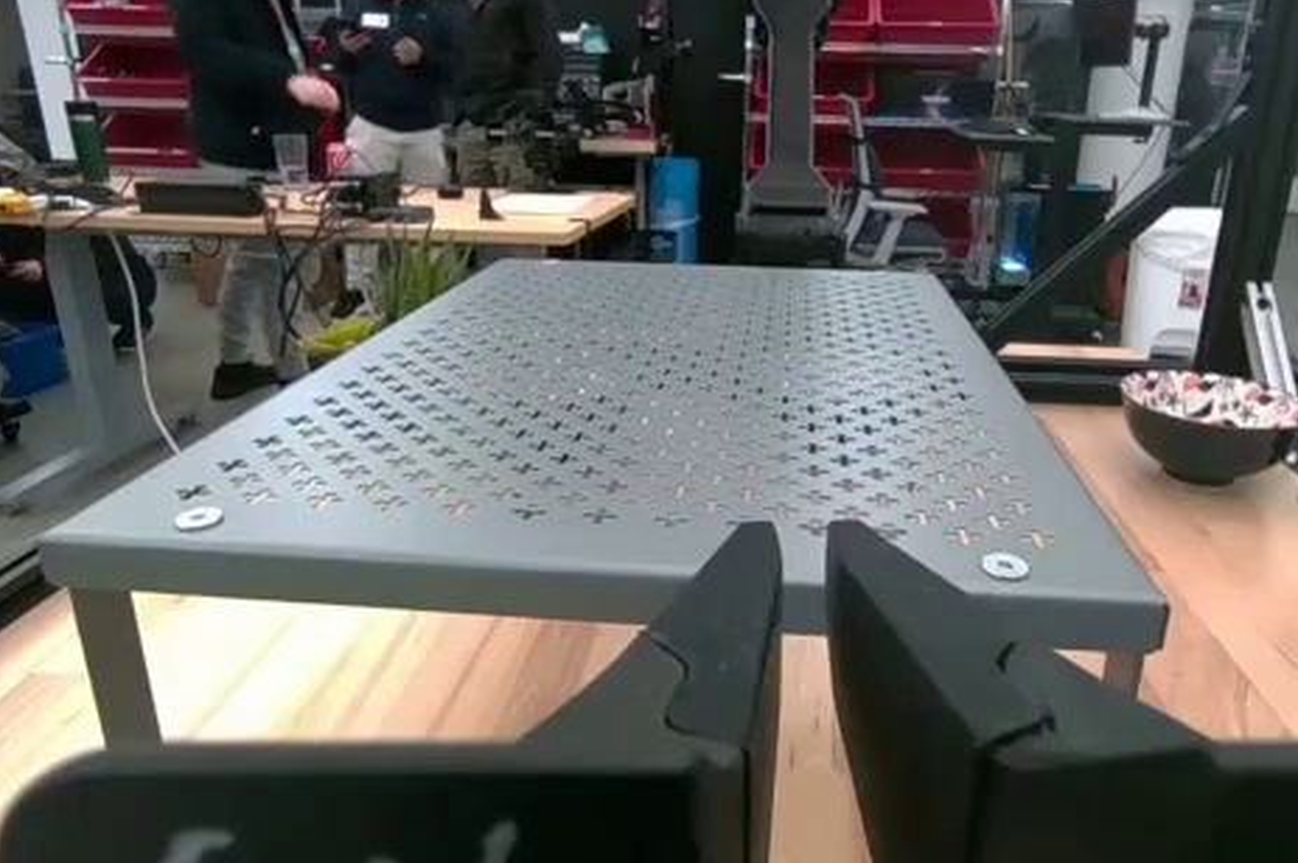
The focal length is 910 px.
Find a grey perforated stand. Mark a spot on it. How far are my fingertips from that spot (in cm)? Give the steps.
Where the fingertips would meet: at (809, 571), depth: about 11.0 cm
Grey perforated stand: at (634, 432), depth: about 24.8 cm
Ahead = object depth - fingertip depth = 24.8 - 11.0 = 13.8 cm
Right of the fingertips: about -3.5 cm
Down from the fingertips: about -1.3 cm
Straight-line distance = sqrt(ahead^2 + right^2 + down^2) = sqrt(13.8^2 + (-3.5)^2 + (-1.3)^2) = 14.3 cm
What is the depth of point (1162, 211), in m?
0.710
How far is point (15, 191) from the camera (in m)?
2.230
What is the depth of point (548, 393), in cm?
27.6
